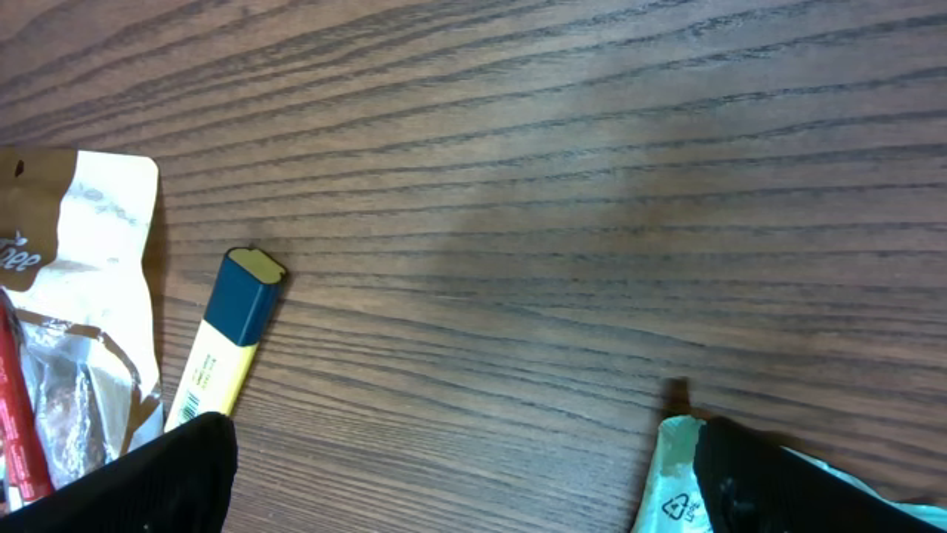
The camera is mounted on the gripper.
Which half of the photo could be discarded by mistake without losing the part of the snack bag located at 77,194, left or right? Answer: Right
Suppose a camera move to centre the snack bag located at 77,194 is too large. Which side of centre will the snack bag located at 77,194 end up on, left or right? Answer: Right
